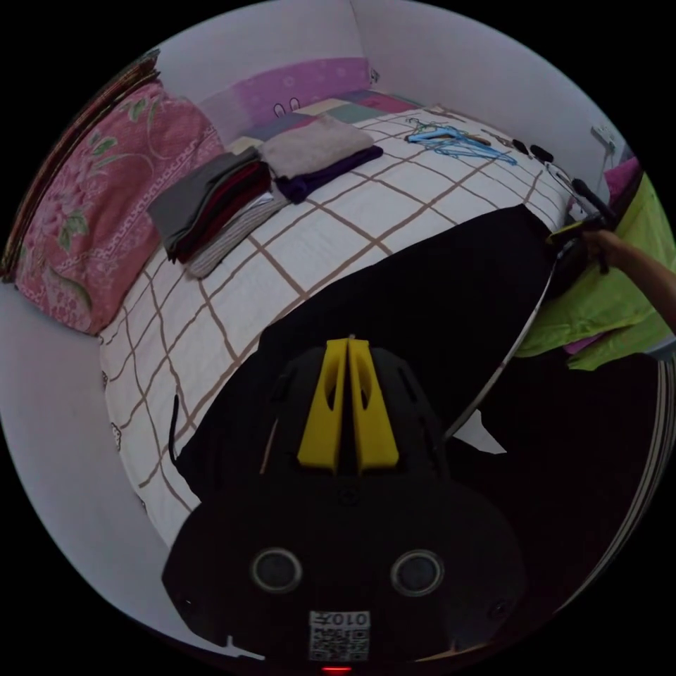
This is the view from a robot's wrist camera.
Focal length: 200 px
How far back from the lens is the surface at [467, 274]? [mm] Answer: approximately 371 millimeters
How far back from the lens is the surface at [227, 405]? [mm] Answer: approximately 359 millimeters
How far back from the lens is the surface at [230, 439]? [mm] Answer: approximately 337 millimeters
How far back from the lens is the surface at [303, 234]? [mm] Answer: approximately 475 millimeters
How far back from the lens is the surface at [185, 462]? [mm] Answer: approximately 332 millimeters
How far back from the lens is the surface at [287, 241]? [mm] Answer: approximately 478 millimeters
